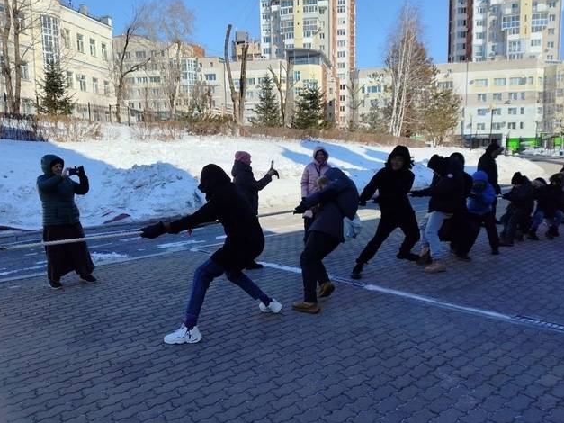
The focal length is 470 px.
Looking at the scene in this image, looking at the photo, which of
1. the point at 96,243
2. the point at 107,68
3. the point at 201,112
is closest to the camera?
the point at 96,243

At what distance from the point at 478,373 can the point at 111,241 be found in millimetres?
7794

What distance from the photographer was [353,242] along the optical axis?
8.88 m

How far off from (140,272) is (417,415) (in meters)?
5.00

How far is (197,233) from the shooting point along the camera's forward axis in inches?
409

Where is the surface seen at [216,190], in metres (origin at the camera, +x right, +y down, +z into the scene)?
(-0.58, -0.19, 4.18)

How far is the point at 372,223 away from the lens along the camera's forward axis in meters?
11.2

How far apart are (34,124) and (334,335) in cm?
1820

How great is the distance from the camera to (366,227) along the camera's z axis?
1066 centimetres

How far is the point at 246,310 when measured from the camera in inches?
205

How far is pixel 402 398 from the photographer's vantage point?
329cm

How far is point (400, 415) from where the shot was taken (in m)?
3.07

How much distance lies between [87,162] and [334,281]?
12.9 metres

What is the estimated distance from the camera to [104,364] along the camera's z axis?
12.8ft

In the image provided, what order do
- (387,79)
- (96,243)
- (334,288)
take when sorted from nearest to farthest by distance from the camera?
(334,288) < (96,243) < (387,79)

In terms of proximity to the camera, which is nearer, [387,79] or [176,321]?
[176,321]

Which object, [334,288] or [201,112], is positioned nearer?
[334,288]

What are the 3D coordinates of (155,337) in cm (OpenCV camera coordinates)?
(-121, 120, 446)

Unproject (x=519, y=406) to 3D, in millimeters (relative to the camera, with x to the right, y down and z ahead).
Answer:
(1582, 1298, 3175)

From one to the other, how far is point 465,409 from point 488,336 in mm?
1421

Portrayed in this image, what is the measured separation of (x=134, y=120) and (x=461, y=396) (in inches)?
1254

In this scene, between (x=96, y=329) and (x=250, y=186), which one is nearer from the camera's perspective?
(x=96, y=329)

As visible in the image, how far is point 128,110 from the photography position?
131 feet
